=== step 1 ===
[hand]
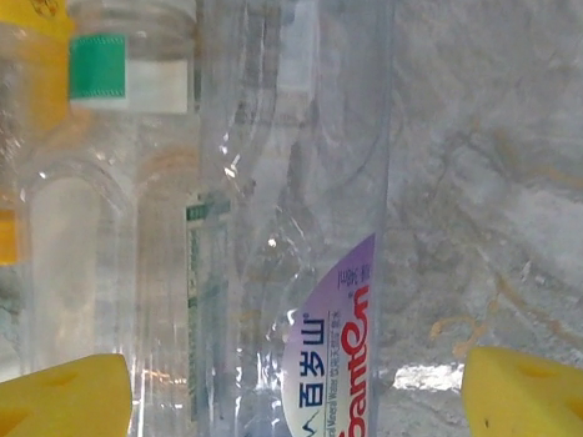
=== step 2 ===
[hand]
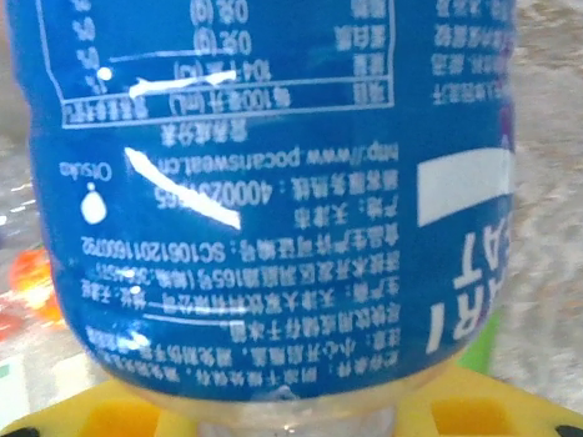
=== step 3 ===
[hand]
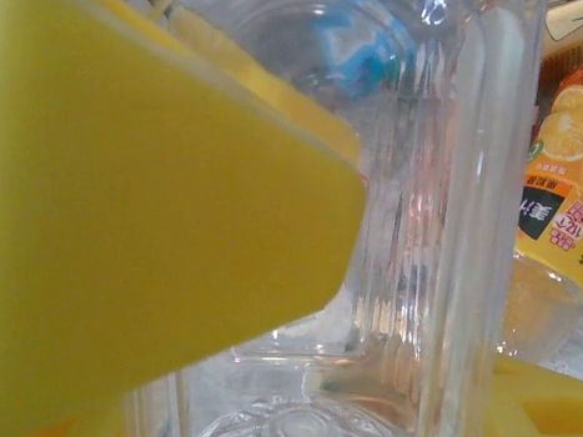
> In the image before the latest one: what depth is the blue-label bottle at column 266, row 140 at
4.7 centimeters
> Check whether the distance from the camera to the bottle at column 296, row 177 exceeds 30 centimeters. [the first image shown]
nope
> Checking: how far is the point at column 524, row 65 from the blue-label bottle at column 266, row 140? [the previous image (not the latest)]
29.5 centimeters
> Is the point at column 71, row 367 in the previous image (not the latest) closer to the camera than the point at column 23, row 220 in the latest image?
nope
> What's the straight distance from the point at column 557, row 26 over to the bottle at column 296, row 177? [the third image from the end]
9.3 centimeters
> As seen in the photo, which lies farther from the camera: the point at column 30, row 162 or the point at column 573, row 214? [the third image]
the point at column 573, row 214
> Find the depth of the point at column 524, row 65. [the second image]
29.0 centimeters
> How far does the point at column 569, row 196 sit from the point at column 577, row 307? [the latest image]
5.5 centimeters
